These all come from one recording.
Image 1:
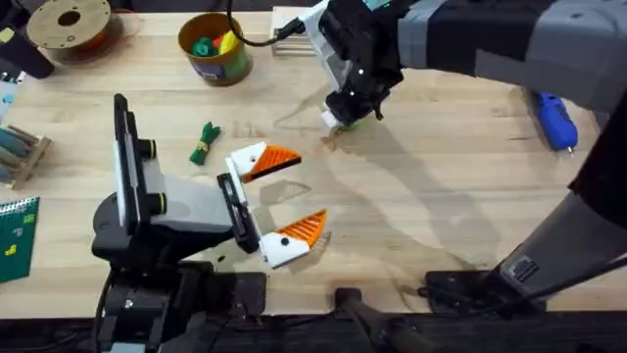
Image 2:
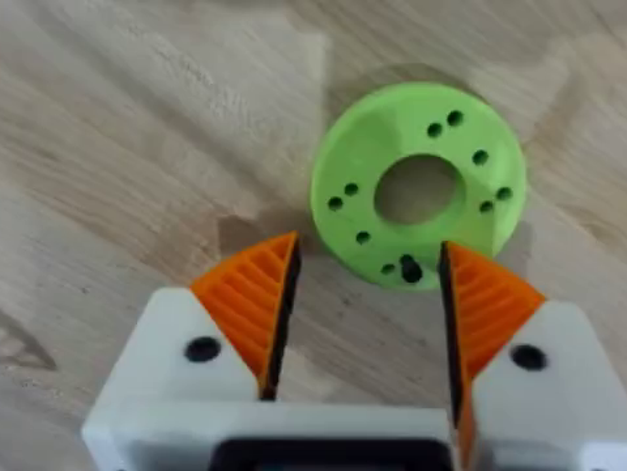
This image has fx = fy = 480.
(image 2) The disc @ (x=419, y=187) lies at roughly 20.6 centimetres from the camera.
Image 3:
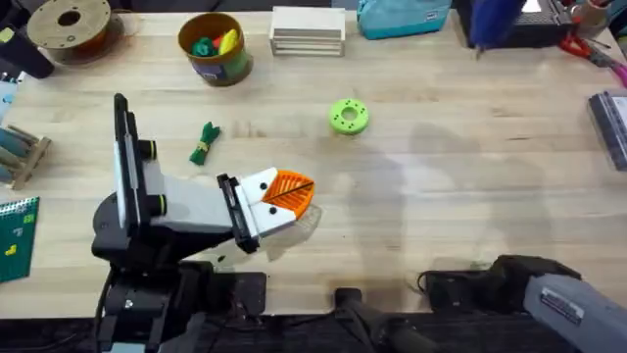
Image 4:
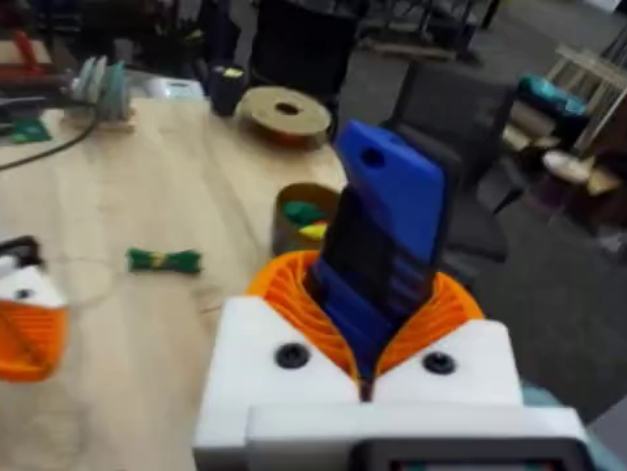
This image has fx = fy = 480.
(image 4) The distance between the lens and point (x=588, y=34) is 608.0 centimetres.
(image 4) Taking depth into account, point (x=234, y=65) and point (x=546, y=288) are 212.2 centimetres apart.
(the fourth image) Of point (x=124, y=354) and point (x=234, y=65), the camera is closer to point (x=124, y=354).
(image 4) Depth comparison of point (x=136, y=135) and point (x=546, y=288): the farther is point (x=546, y=288).
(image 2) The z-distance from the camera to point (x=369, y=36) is 18.7 centimetres.
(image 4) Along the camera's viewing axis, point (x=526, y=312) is 230.3 centimetres out.
